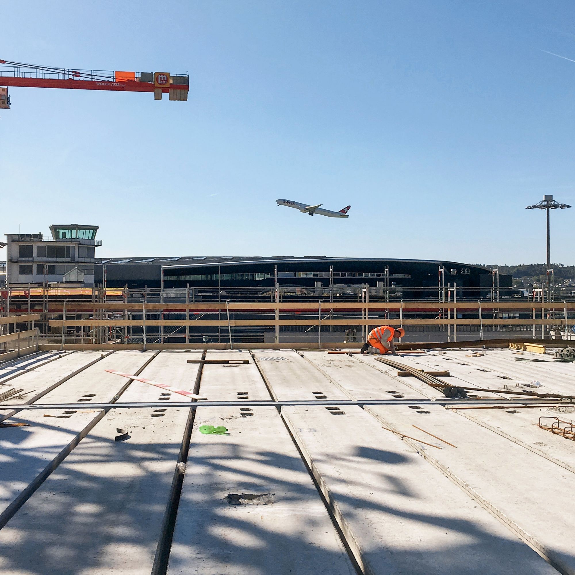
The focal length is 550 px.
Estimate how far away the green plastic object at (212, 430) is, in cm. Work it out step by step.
Opposite edges: (198, 429), (228, 430)
Real size ≈ 35.7 cm
Size in pixels = √((228 - 198)² + (430 - 429)²) = 30 px
Depth = focal length × real size / size in pixels = 550 × 35.7 / 30 = 654.5 cm
